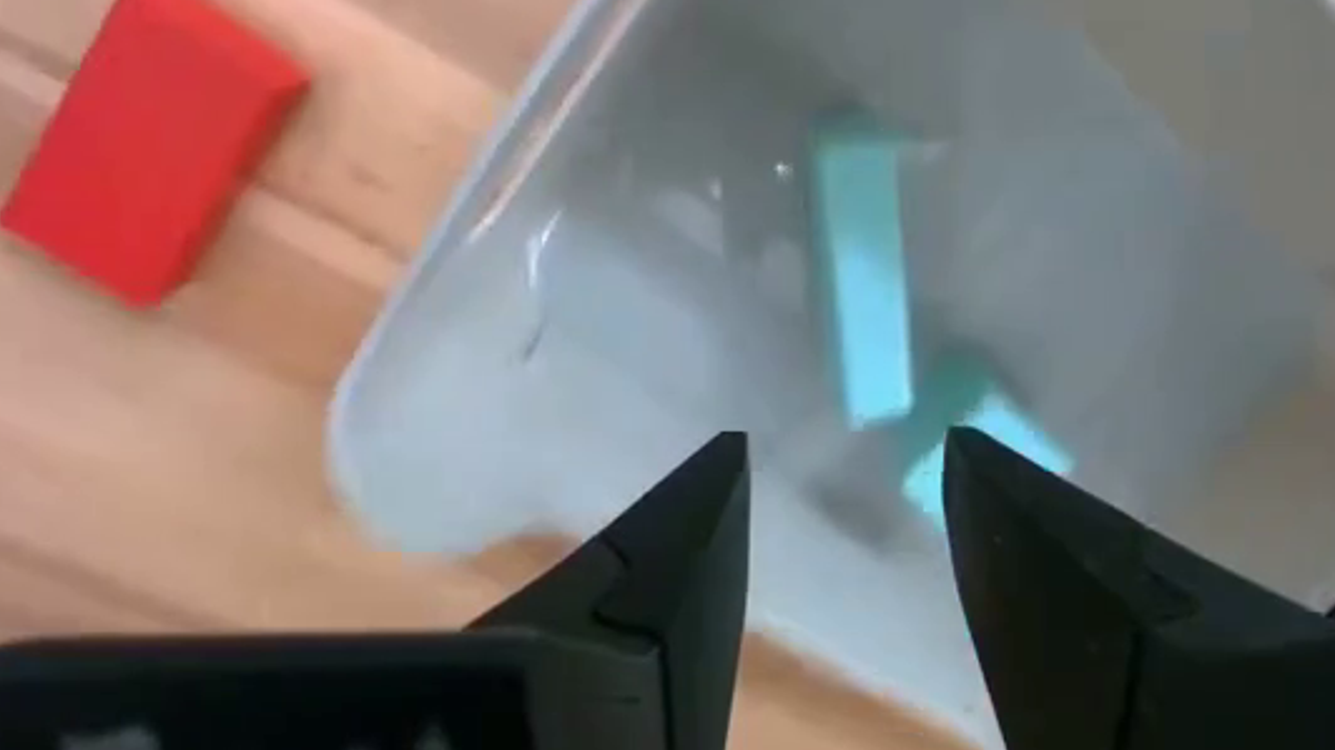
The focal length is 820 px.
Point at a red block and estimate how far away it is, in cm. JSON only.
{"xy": [186, 91], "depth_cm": 15.4}
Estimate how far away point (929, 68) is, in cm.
17.7
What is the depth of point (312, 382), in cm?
19.7
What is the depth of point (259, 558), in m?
0.216
